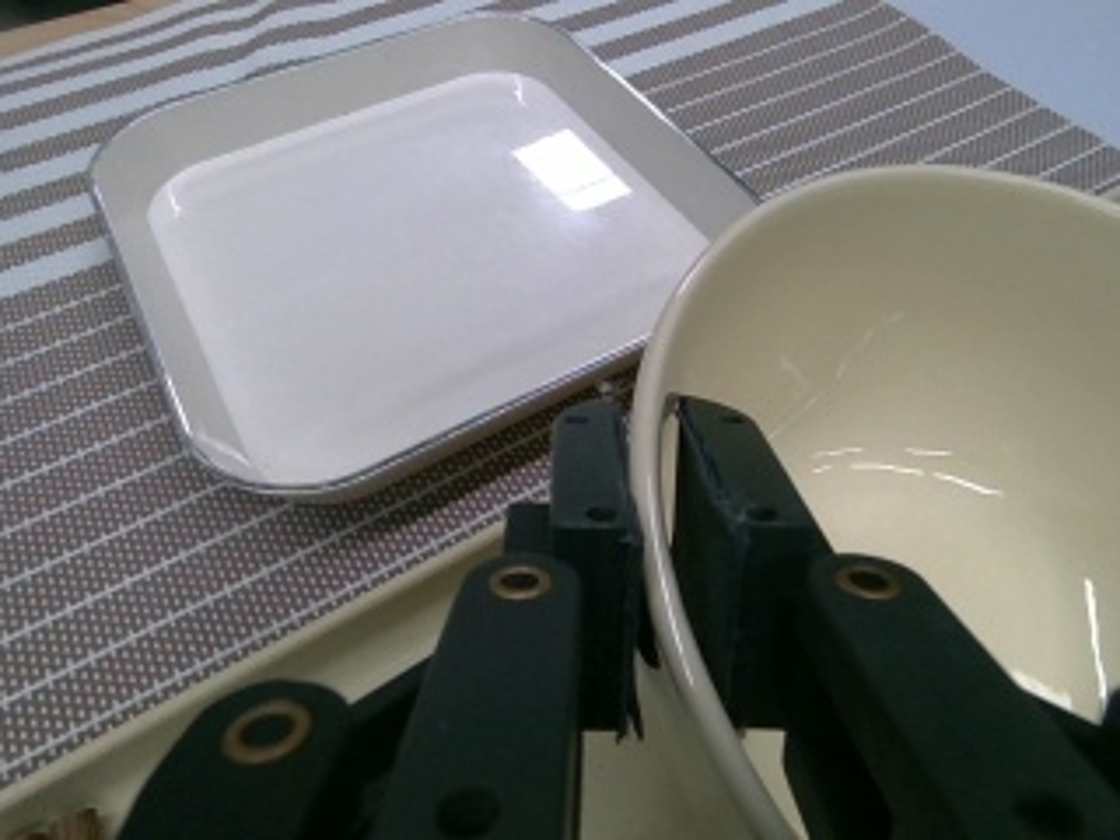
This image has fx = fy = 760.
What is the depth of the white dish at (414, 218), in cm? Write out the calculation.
Actual size ≈ 15.2 cm
Edge pixels: (152, 341), (692, 147)
Size in pixels = √((692 − 152)² + (341 − 147)²) = 574 px
Depth = focal length × actual size ÷ size in pixels = 760 × 15.2 ÷ 574 = 20.1 cm
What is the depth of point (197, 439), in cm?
16.2
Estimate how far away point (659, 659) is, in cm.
7.6
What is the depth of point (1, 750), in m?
0.139
